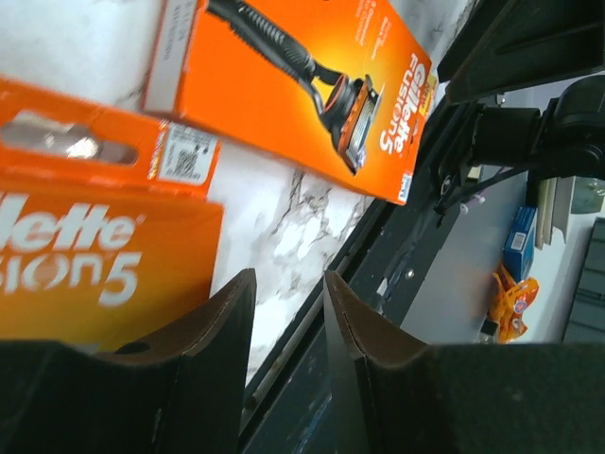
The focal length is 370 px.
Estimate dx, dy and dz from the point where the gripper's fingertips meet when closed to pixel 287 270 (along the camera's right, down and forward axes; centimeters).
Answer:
(-0.4, 0.4, 7.1)

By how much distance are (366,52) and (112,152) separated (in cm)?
14.1

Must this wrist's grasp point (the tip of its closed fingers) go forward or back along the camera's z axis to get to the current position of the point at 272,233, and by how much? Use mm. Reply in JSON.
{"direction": "forward", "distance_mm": 54}

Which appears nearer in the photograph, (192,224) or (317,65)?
(192,224)

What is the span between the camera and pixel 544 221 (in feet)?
2.56

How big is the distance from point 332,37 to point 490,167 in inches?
14.85

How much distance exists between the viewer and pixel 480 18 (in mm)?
261

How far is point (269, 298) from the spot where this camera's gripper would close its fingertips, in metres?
0.07

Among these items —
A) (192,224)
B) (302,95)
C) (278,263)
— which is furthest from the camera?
(278,263)

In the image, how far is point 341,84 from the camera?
0.18 metres

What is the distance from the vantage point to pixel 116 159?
11.5cm

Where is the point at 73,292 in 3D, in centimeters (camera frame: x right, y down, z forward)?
(-6.8, 1.8, 10.7)

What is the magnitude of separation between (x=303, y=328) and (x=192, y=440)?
0.18 metres

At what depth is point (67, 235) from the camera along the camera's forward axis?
10.2 cm

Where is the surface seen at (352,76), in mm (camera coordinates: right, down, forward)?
(24, -80, 189)

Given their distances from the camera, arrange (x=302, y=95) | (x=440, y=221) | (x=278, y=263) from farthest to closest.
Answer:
(x=440, y=221), (x=278, y=263), (x=302, y=95)

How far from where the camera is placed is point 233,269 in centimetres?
18.6

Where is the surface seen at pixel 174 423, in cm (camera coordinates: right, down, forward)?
(-2.1, 3.1, 6.0)

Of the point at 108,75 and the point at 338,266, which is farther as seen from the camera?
the point at 338,266

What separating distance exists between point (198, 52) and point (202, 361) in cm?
9.8

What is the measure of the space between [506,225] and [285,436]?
0.61 metres

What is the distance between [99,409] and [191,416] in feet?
0.09

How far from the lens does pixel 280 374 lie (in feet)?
0.79

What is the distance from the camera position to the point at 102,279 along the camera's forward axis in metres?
0.11

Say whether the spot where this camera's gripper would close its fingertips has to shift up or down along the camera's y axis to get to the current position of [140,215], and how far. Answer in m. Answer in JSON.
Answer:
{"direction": "up", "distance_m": 0.024}

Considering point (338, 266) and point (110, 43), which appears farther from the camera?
point (338, 266)

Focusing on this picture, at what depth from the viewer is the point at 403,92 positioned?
0.770ft
